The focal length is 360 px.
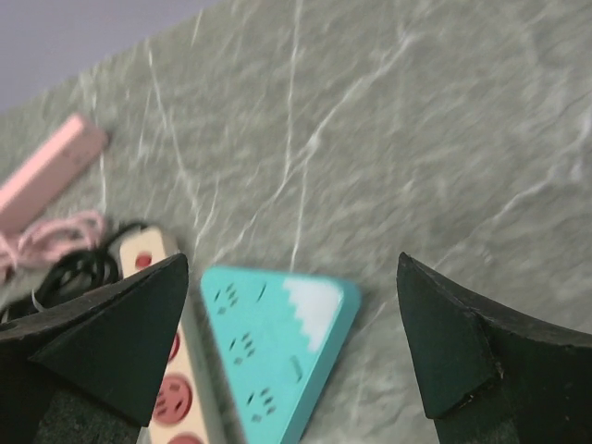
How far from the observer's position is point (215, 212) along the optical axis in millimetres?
370

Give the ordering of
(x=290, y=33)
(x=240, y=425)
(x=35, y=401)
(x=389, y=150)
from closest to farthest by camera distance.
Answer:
(x=35, y=401) < (x=240, y=425) < (x=389, y=150) < (x=290, y=33)

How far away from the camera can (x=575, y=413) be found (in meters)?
0.054

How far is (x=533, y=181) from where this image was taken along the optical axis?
0.277 meters

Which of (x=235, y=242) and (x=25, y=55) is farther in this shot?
(x=25, y=55)

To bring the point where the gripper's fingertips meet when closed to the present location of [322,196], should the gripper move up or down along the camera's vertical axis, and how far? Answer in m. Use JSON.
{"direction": "up", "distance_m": 0.040}

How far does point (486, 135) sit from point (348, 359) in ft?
0.703

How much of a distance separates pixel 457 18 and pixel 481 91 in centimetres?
8.9

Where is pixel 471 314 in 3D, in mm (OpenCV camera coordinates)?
(40, 22, 85)

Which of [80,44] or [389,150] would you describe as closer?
[389,150]

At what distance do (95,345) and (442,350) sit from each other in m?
0.089

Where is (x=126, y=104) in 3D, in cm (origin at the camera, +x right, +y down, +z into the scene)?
(-23.4, -15.3, 47.9)

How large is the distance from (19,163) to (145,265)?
34.3 centimetres

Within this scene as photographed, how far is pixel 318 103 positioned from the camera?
371mm

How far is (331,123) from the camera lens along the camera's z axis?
0.358 meters

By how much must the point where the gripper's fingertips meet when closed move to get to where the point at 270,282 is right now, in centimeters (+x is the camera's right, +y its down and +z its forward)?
(-1.9, 2.9, 12.8)

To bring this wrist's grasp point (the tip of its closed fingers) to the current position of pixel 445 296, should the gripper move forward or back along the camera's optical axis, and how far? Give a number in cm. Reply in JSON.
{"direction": "back", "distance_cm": 5.1}

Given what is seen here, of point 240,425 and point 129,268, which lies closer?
point 240,425

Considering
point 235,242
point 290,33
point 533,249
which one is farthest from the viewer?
point 290,33

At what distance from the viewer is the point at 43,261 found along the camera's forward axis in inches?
15.82

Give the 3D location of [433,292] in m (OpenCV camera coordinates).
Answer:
(0.038, 0.021, 0.104)

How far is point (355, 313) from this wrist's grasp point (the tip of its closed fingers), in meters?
0.134

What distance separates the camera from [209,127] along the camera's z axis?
0.412 meters

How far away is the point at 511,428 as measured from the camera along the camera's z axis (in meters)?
0.070

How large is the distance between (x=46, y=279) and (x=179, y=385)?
19.3 centimetres

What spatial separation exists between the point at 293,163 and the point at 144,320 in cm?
26.3

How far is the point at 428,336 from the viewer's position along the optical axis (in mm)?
109
